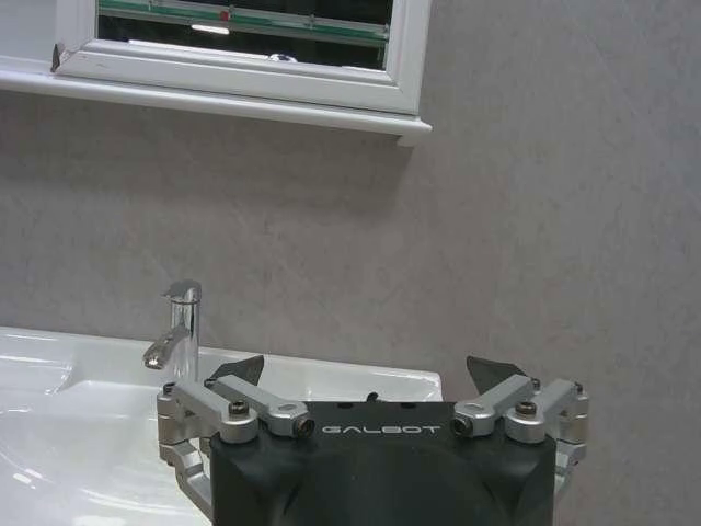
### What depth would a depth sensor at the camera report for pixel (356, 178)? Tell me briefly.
0.692 m or so.

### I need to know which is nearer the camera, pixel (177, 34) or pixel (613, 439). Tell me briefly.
Pixel (177, 34) is the nearer one.

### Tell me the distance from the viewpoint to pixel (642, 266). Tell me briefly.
Estimated at 0.720 m.

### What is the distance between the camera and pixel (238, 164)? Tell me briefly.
That's 0.687 m.

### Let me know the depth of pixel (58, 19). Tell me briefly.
0.548 m, roughly.

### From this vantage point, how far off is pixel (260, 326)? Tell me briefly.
Depth: 0.723 m.

